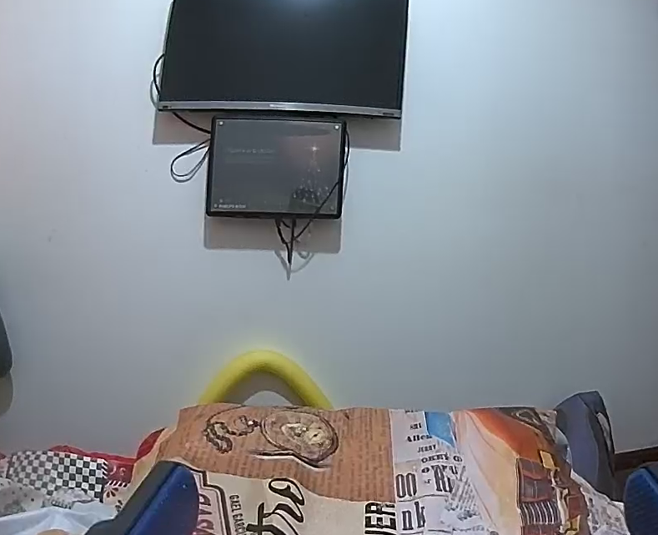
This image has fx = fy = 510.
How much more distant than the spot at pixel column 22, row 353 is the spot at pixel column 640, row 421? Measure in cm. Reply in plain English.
Roughly 29 cm.
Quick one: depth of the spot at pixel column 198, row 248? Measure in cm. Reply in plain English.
Roughly 153 cm from the viewpoint.
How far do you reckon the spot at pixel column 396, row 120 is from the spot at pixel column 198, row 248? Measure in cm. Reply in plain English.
approx 72 cm
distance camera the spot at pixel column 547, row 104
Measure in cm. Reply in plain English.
About 161 cm.
